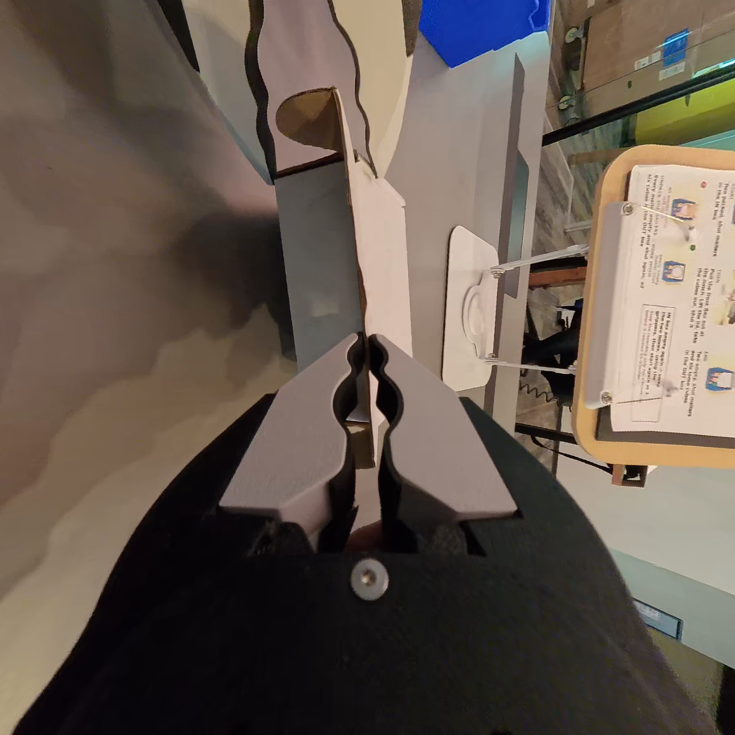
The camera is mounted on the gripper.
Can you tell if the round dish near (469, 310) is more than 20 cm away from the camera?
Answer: Yep.
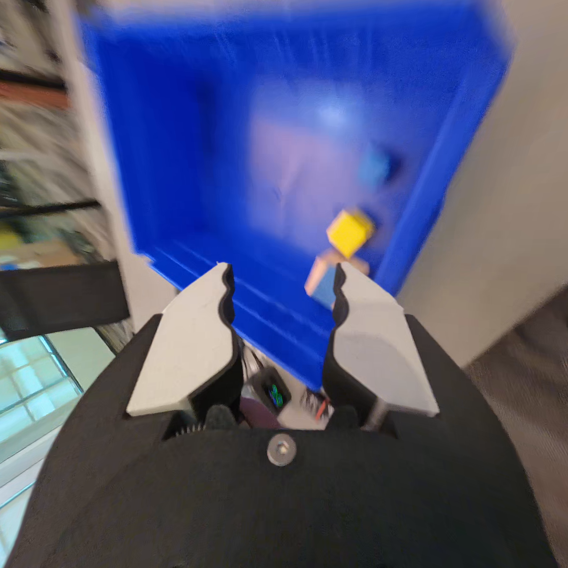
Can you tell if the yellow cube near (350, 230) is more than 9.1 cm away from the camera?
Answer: Yep.
